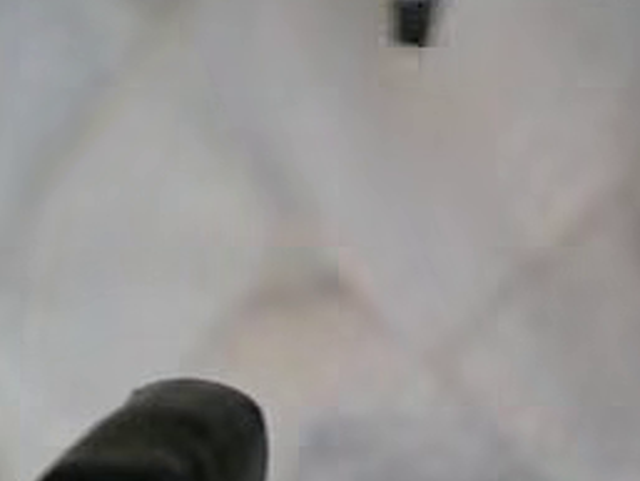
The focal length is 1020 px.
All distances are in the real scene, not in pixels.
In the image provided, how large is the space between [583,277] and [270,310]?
7.64 inches

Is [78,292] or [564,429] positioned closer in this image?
[564,429]

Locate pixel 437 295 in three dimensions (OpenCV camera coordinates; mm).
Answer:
(71, 33, 616)

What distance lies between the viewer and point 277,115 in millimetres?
645

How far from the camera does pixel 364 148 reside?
0.63m

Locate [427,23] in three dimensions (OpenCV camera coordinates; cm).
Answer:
(6.5, -12.8, 61.8)

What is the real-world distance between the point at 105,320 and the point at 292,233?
0.435ft

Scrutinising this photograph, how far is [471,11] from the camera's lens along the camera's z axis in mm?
618

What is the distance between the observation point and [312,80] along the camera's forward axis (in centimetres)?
64.0

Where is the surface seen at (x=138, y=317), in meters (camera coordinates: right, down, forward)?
(-0.111, 0.050, 0.664)

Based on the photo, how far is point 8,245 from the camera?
2.258ft

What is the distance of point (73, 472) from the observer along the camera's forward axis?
8.2cm

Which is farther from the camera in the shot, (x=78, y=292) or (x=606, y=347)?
(x=78, y=292)

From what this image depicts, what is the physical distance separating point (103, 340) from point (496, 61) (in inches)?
11.82

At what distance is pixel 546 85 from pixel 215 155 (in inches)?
8.15

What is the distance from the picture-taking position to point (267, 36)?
25.52 inches

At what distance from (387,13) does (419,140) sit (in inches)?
3.07

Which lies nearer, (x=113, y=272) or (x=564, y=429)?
(x=564, y=429)

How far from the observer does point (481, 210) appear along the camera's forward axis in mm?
612

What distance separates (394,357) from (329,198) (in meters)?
0.10

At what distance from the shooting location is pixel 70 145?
2.228 ft
